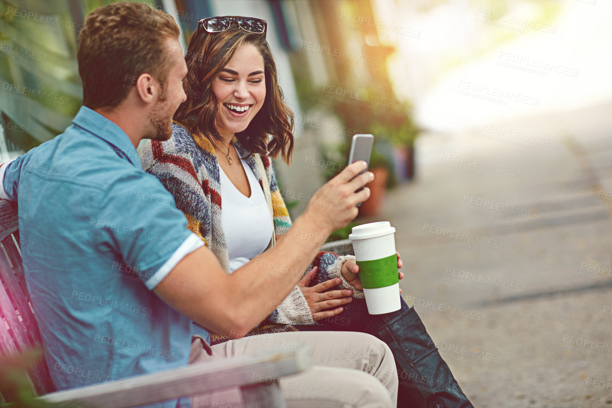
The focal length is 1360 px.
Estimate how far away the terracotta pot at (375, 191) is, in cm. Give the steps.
Endpoints: (381, 166), (367, 216)
Physical size ≈ 28.3 cm
Apparent size = √((381 - 367)² + (216 - 166)²) = 52 px
Distance = focal length · physical size / apparent size = 1360 · 28.3 / 52 = 740.2 cm
